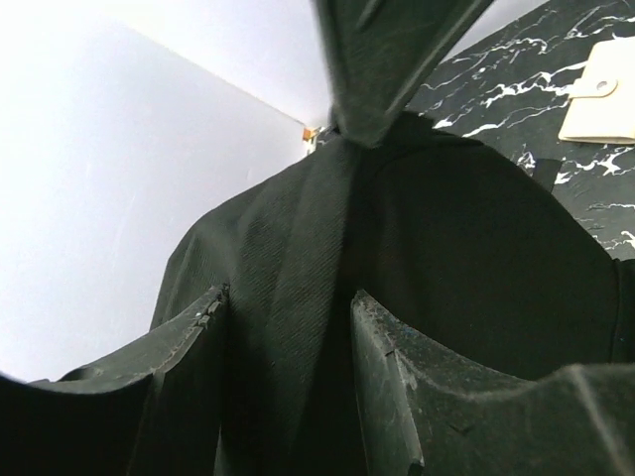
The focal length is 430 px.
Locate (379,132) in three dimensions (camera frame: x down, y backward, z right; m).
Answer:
(-0.033, -0.135, 0.019)

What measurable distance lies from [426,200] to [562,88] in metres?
0.43

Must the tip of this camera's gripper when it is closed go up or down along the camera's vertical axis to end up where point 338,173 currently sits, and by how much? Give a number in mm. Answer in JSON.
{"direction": "up", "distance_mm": 41}

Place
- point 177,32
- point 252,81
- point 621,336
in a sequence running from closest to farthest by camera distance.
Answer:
point 621,336 → point 177,32 → point 252,81

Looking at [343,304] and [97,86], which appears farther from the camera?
[97,86]

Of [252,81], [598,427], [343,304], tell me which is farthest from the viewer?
[252,81]

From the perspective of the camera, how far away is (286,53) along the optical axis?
731 mm

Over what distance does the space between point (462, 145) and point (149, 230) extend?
1.870 feet

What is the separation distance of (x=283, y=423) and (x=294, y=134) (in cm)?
83.6

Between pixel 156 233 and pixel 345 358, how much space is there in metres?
0.60

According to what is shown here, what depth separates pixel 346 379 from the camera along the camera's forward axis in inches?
4.94

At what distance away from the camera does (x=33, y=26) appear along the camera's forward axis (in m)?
0.60

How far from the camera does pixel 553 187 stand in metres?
0.47

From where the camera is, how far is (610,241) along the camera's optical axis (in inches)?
16.29

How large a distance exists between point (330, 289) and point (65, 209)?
1.932ft

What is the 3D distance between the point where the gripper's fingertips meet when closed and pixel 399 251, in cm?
4.4

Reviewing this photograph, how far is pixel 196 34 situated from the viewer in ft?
2.32

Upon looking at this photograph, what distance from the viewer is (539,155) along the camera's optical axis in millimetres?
495

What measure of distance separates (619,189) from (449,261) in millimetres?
343

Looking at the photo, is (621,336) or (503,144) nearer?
(621,336)

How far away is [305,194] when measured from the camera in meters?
0.15

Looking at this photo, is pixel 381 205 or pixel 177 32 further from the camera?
pixel 177 32

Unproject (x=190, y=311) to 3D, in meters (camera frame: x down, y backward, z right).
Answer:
(0.019, -0.110, -0.033)

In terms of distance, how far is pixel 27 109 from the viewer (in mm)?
577

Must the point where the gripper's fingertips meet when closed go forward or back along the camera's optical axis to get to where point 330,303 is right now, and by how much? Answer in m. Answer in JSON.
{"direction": "back", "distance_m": 0.024}

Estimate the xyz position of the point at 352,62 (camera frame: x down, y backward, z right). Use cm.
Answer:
(-4.9, -12.2, 1.0)

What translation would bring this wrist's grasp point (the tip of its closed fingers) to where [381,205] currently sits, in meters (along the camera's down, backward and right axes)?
(-0.031, -0.011, 0.033)
